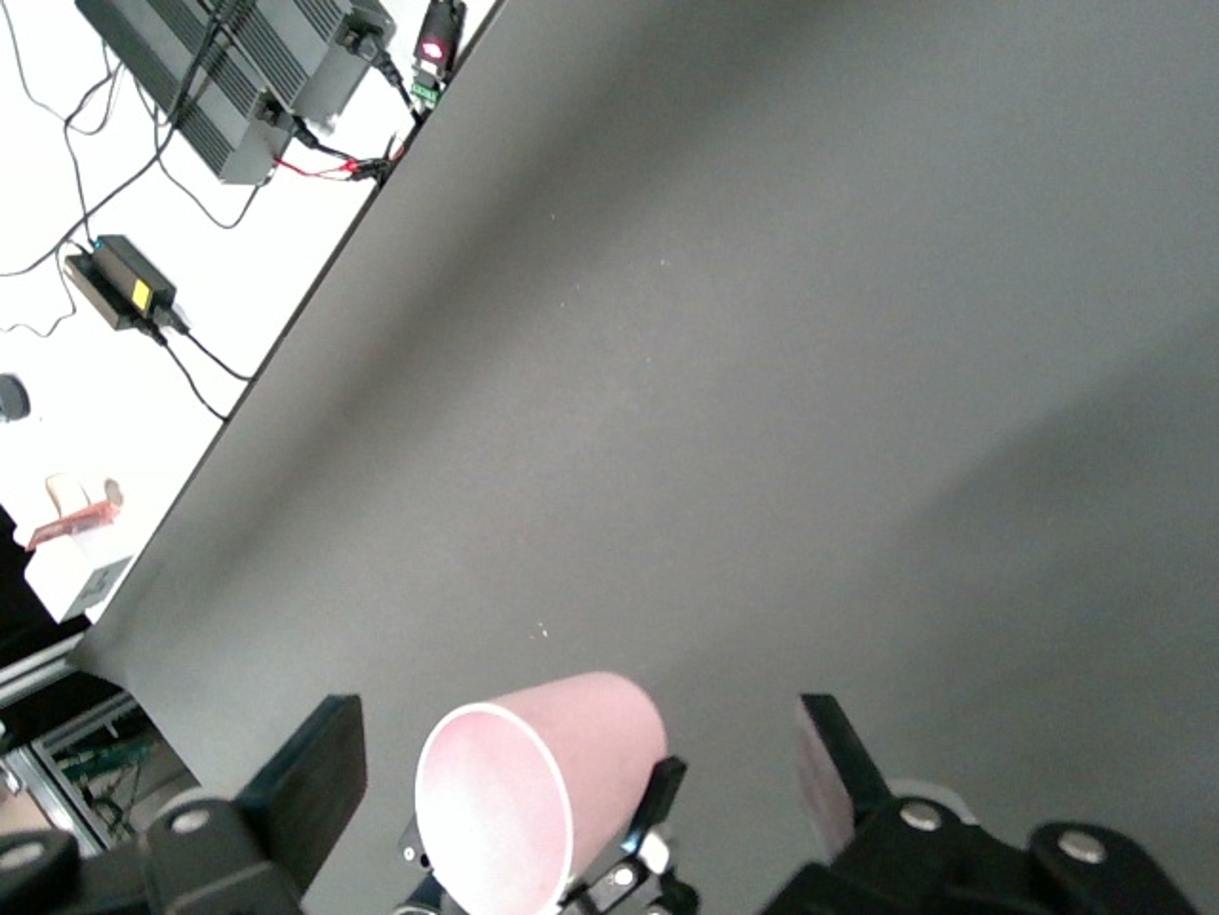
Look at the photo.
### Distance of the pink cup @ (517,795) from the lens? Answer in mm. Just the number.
310

